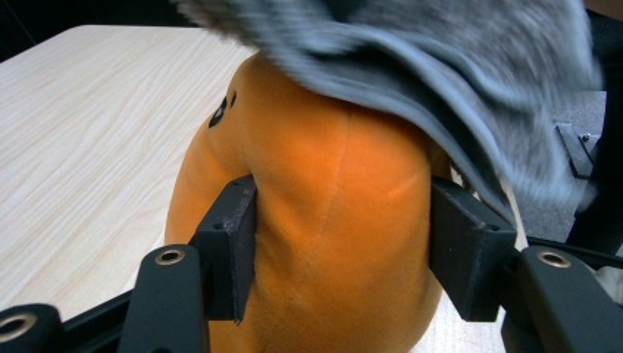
Question: How much farther than pixel (x=497, y=88) is pixel (x=122, y=87) from the camera, in inches?
Answer: 10.2 in

Question: How much farther than pixel (x=313, y=115) is pixel (x=146, y=41) from the camera, in inches?
Answer: 14.3 in

Question: How much farther than pixel (x=113, y=196) is pixel (x=594, y=234) from the camera, in inches?
Answer: 7.0 in

Question: Between pixel (x=497, y=88) and pixel (x=59, y=208), what's the distance, in inches?
Answer: 11.1 in

Question: What's the range from the camera to pixel (x=59, y=208), in inches?
Answer: 9.1 in

